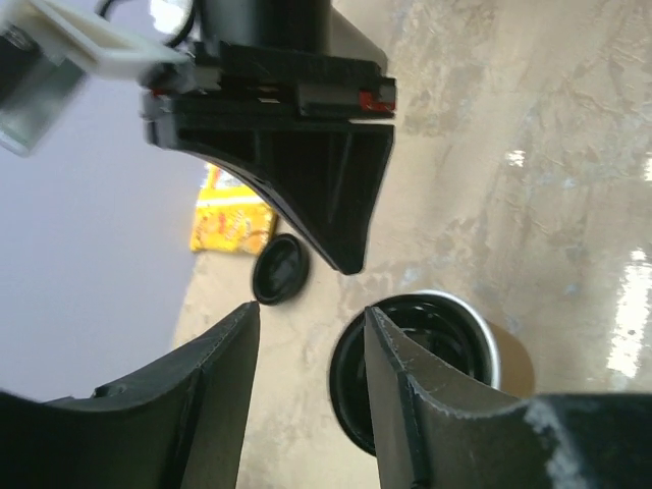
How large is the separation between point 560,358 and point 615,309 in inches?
1.76

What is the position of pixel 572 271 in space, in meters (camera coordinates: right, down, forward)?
(0.160, 0.016, 0.264)

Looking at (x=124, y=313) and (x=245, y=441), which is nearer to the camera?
(x=245, y=441)

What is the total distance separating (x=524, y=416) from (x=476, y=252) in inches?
11.75

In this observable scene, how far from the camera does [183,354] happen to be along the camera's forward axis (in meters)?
0.10

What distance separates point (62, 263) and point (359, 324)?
537 mm

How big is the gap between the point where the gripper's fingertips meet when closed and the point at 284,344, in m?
0.33

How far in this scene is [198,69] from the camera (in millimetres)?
122

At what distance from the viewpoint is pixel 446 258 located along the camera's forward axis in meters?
0.34

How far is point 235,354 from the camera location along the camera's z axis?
108mm

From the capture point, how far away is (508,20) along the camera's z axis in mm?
356

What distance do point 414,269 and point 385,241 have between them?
4.7cm

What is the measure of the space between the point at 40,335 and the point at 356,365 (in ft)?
1.83

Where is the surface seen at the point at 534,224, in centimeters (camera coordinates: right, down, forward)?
(14.8, -1.7, 29.0)

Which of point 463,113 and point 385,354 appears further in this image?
point 463,113

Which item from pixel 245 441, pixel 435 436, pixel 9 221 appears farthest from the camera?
pixel 9 221

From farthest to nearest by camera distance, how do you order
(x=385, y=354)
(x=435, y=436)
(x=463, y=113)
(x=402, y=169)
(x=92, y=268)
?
1. (x=92, y=268)
2. (x=402, y=169)
3. (x=463, y=113)
4. (x=385, y=354)
5. (x=435, y=436)

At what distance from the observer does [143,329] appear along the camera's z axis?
2.166 ft

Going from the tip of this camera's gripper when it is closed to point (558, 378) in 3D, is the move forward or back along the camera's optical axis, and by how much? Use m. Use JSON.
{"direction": "forward", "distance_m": 0.104}

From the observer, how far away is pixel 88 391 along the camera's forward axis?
0.62 metres

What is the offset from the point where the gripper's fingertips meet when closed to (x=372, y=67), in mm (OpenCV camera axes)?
(24, -98, 14)

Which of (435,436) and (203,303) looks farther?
(203,303)

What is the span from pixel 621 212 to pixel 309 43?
0.738 ft

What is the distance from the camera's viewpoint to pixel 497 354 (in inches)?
7.73

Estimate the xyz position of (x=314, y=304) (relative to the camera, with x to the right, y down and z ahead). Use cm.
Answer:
(-2.0, 6.3, 44.4)

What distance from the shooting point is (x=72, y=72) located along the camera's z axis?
13.1 cm

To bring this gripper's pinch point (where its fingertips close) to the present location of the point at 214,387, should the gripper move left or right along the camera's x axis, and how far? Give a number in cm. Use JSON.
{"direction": "left", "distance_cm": 1.8}
